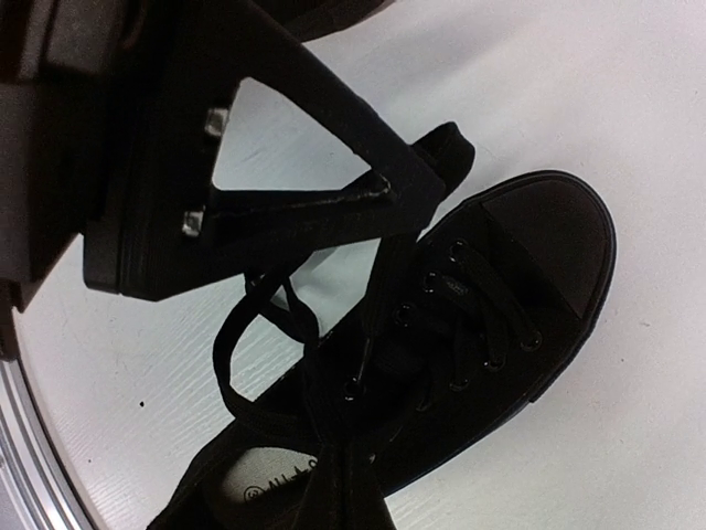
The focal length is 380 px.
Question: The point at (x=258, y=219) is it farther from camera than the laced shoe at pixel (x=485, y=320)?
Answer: No

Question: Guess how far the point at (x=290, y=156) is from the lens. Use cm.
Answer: 22 cm or so.

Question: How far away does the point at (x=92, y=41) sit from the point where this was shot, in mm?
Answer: It's 31 mm away.

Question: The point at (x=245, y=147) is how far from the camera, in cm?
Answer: It's roughly 22 cm from the lens.

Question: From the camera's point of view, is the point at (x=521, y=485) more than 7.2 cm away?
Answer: Yes

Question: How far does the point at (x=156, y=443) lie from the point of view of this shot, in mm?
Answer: The camera is 197 mm from the point at (x=156, y=443).

